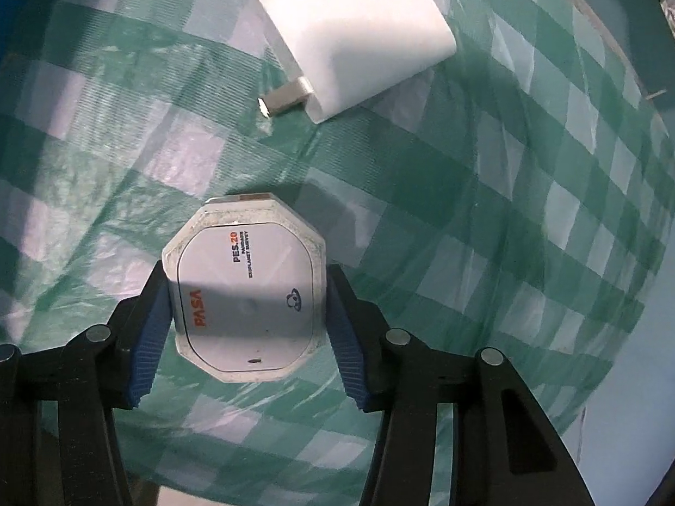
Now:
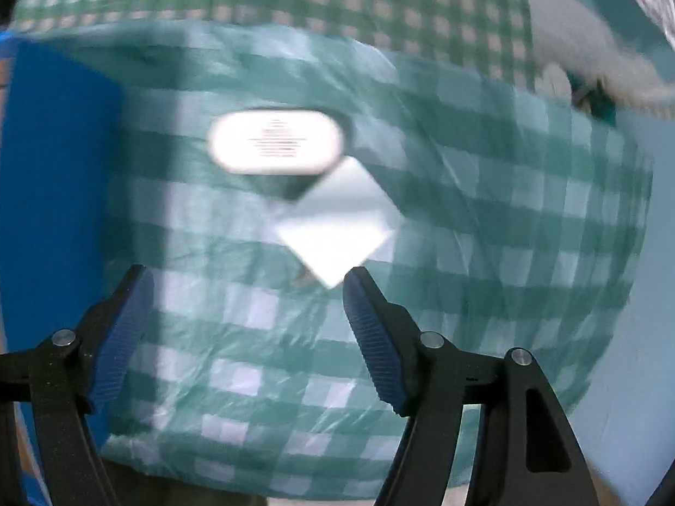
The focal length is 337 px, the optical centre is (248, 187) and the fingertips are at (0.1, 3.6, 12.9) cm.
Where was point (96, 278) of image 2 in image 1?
out of view
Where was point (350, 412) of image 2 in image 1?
[295, 384]
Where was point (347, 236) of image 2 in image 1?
[369, 31]
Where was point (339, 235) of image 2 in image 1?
[357, 27]
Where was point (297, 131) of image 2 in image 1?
out of view
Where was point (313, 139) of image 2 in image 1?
out of view
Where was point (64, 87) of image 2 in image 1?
out of view
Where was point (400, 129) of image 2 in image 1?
out of view
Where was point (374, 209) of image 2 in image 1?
[417, 1]
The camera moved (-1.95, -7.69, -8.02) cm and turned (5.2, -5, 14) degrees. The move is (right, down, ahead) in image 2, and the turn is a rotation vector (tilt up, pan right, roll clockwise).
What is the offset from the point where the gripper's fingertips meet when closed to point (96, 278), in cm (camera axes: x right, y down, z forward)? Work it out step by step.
Match in image 1: out of view, so can't triangulate
Depth by eye: about 21.6 cm
Right of the camera: about -10.8 cm
Down from the camera: about 6.5 cm
From the fingertips = (right, down, depth) - fingertips = (-10.8, 6.5, 21.6) - (0.1, 3.6, 12.9) = (-10.9, 2.9, 8.7) cm
Between the fingers? no
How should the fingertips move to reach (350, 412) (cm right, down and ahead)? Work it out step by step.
Match in image 1: (295, 384)
Lens distortion: too large to triangulate
Depth by eye: about 20.7 cm
Right of the camera: about 7.8 cm
Down from the camera: about 17.3 cm
From the fingertips = (right, down, depth) - fingertips = (7.8, 17.3, 20.7) - (0.1, 3.6, 12.9) = (7.7, 13.7, 7.8) cm
Between the fingers? no
